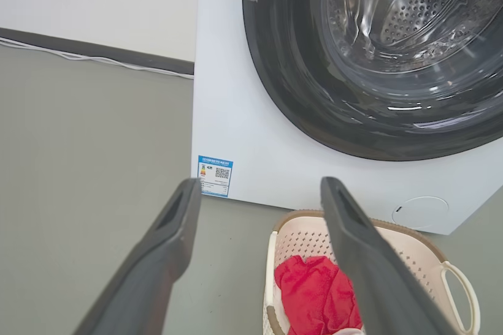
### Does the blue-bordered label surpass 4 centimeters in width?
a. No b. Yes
b

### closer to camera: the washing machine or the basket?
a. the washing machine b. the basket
a

